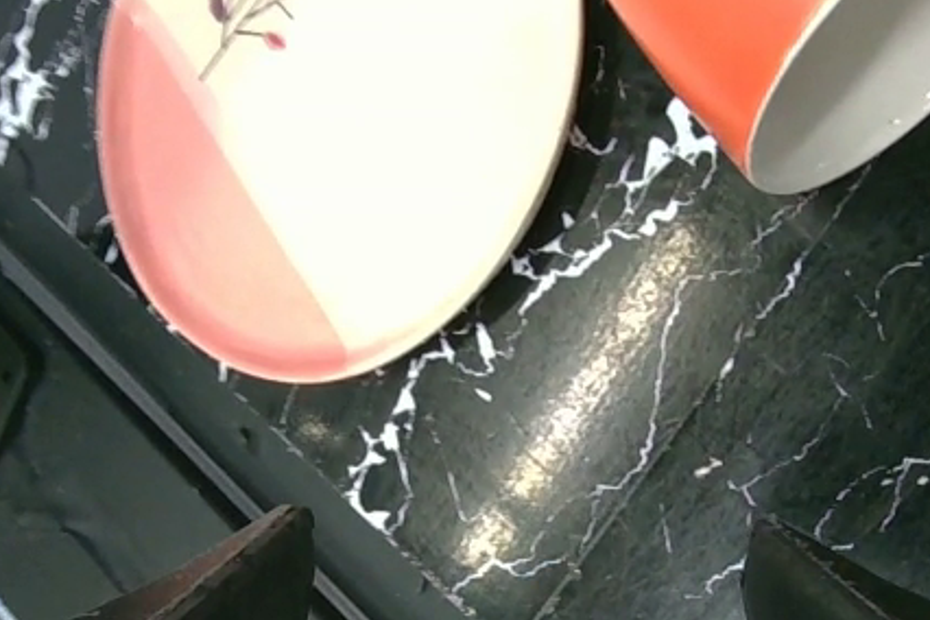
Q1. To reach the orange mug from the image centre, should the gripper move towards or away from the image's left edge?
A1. away from

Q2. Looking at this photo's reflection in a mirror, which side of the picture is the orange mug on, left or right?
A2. left

